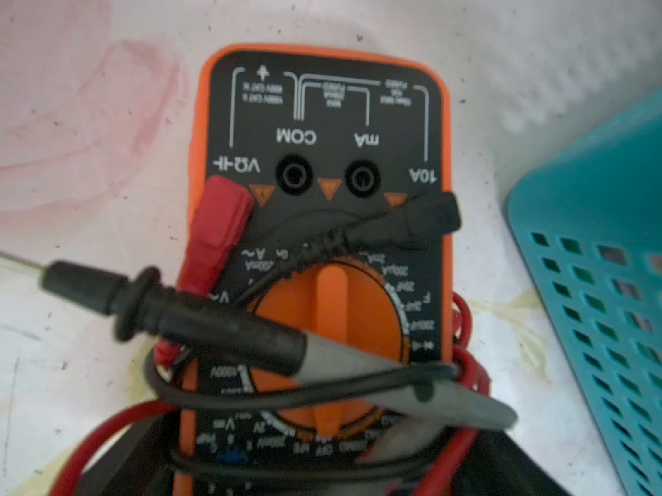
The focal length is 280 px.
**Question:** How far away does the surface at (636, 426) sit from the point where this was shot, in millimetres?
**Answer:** approx. 116 millimetres

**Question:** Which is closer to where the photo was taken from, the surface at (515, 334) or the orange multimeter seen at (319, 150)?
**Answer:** the orange multimeter seen at (319, 150)

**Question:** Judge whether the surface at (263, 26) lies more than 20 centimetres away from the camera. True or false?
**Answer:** false

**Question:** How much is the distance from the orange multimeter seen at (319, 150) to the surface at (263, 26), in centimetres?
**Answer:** approx. 6.7 centimetres

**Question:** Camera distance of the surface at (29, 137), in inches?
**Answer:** approx. 3.5 inches

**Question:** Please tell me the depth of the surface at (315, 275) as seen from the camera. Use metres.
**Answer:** approx. 0.073 metres

